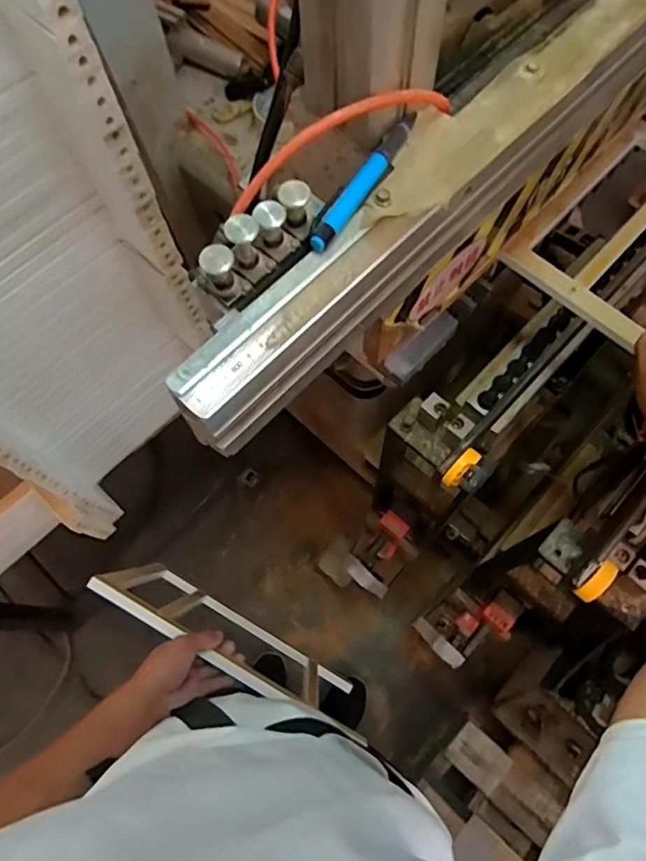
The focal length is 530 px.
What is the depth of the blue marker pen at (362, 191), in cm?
33.3
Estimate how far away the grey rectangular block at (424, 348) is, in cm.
58.7
